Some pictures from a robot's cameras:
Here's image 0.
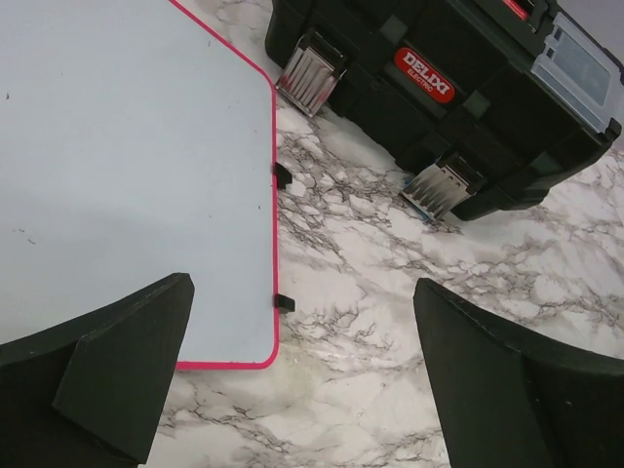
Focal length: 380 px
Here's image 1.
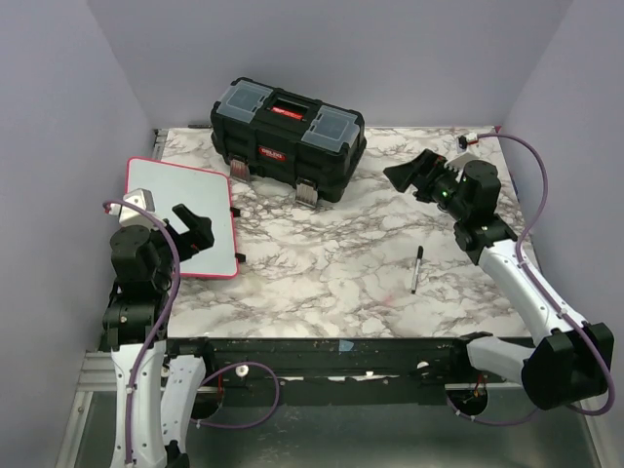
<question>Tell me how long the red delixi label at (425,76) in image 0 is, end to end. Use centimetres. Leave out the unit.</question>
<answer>8.0</answer>
